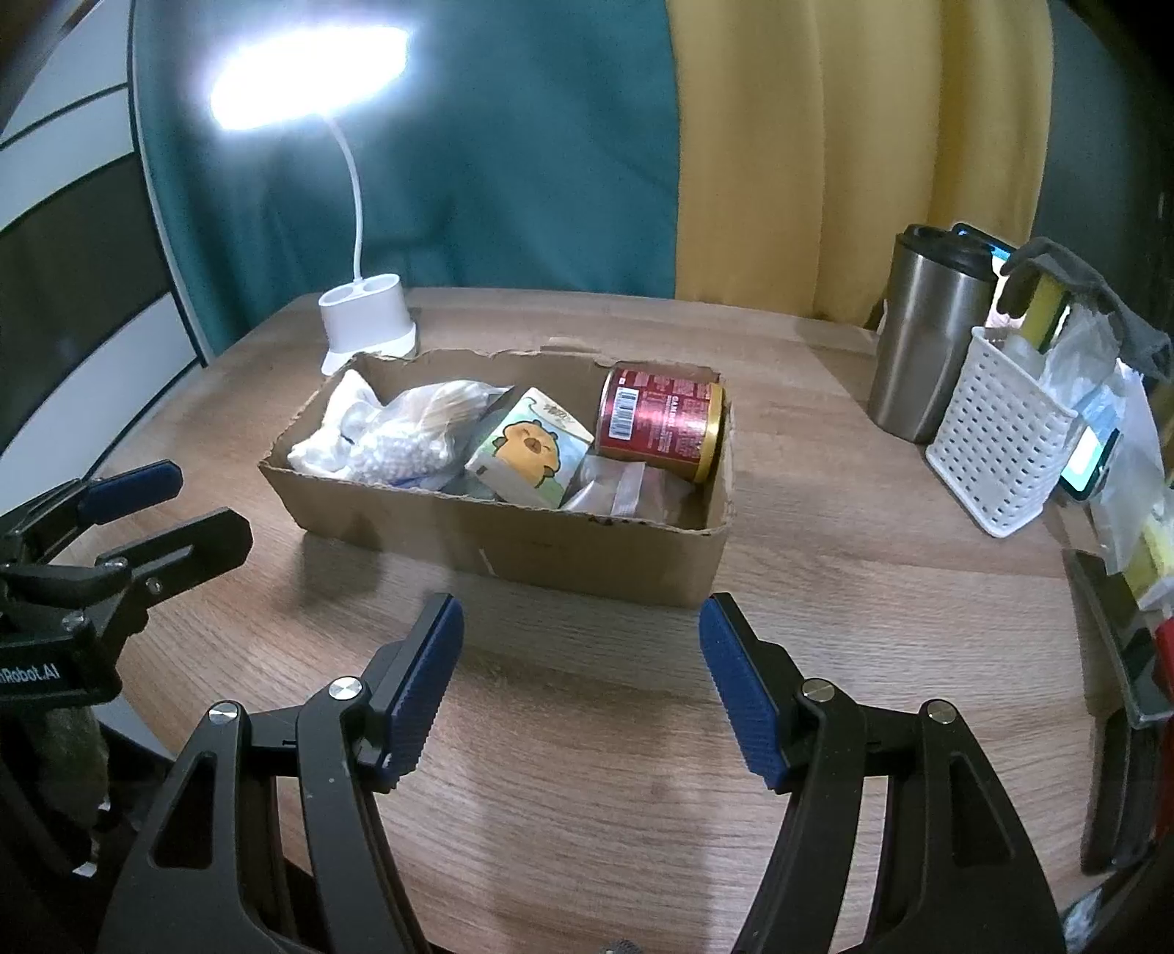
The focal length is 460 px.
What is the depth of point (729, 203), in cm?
38.4
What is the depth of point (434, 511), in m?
0.197
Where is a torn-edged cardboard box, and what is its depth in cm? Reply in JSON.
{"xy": [637, 561], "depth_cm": 19.4}
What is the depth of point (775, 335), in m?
0.430
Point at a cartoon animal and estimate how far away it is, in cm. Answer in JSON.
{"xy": [523, 445], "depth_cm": 21.8}
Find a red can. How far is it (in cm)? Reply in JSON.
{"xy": [654, 419], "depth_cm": 22.5}
